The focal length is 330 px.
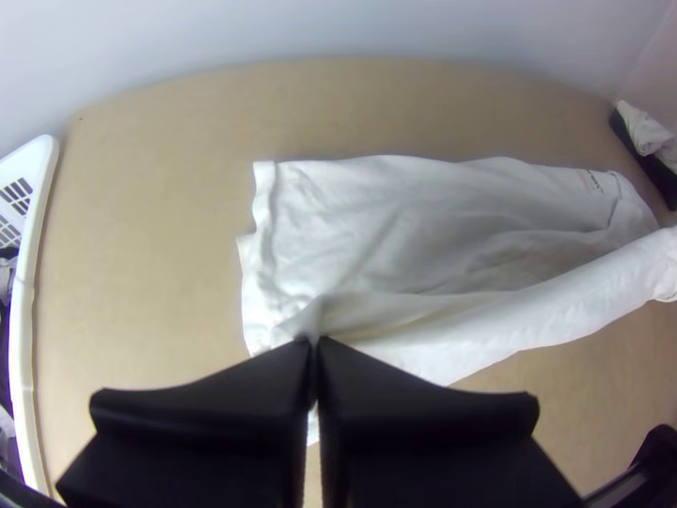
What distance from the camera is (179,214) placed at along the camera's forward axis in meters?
0.271

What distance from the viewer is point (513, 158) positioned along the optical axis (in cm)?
36.8

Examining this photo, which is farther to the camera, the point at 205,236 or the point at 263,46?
the point at 263,46

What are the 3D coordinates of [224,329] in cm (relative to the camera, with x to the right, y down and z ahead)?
(-8.7, 5.8, 23.4)

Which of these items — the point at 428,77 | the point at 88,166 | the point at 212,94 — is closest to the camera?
the point at 88,166

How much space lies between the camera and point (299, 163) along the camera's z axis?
0.295 m

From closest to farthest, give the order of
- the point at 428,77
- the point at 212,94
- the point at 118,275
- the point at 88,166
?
the point at 118,275 < the point at 88,166 < the point at 212,94 < the point at 428,77

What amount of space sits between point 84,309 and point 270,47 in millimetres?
481

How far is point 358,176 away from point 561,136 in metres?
0.403

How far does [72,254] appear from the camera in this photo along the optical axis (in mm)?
238

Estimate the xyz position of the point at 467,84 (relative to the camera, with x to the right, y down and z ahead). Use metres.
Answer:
(0.208, -0.266, 0.432)

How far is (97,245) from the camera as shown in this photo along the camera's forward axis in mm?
246

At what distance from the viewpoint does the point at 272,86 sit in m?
0.364

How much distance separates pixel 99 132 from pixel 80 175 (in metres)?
0.072

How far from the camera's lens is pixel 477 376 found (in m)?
0.240

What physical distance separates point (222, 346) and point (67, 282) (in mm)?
172

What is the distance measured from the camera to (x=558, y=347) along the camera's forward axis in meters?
0.263

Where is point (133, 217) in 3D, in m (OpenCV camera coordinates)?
(-0.193, -0.036, 0.263)

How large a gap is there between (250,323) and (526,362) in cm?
24.7

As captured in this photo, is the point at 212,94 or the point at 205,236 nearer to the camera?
the point at 205,236

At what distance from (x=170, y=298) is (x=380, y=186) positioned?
0.208 metres

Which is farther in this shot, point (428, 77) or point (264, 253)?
point (428, 77)

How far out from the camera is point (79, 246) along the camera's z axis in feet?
0.795
